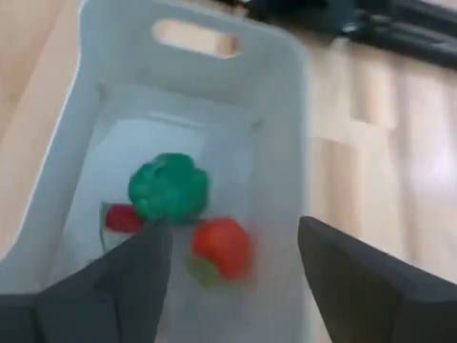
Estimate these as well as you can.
The tupperware at (x=285, y=114) is the target; the vertical direction the green toy vegetable at (x=168, y=186) needs to travel in the image is up.
direction to move the tupperware at (x=285, y=114) to reach the green toy vegetable at (x=168, y=186), left or right: left
Considering only the image's vertical axis, the way the tupperware at (x=285, y=114) lies from the red toy fruit at (x=223, y=242) is up.
